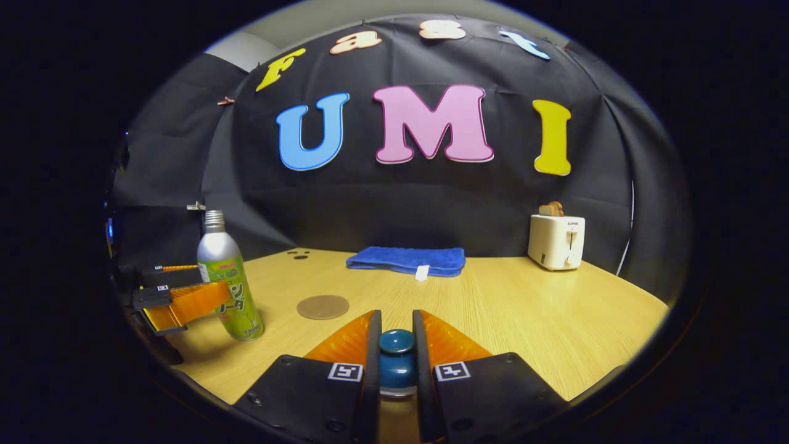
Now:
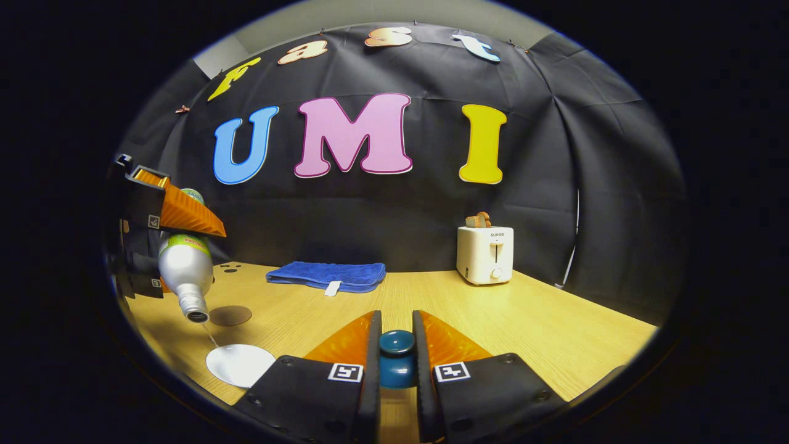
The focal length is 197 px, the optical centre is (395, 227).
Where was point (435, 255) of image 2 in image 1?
[508, 242]
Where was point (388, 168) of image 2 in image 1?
[471, 156]
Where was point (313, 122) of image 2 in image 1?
[391, 109]
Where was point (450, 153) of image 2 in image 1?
[524, 144]
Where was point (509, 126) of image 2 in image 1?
[573, 121]
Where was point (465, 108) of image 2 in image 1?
[535, 103]
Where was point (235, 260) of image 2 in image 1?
[301, 246]
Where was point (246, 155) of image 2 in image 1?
[318, 141]
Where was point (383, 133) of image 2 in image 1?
[464, 123]
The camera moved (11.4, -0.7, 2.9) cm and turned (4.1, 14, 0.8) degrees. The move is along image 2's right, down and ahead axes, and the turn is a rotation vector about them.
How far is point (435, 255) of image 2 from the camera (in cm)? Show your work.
Same point in image 1: (508, 242)
Lens distortion: too large to triangulate
Depth by eye ≈ 66.7 cm
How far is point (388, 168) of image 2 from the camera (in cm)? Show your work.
Same point in image 1: (471, 156)
Lens distortion: too large to triangulate
Depth by eye ≈ 57.6 cm
